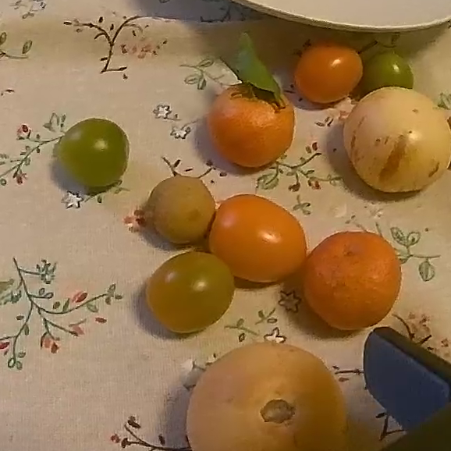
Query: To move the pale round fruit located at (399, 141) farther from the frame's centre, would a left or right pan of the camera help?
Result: left
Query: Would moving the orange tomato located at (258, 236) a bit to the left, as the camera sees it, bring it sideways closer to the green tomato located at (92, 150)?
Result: yes
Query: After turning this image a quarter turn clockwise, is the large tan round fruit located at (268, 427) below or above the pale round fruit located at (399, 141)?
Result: above
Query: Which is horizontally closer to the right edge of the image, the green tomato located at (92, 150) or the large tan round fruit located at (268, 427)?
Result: the large tan round fruit
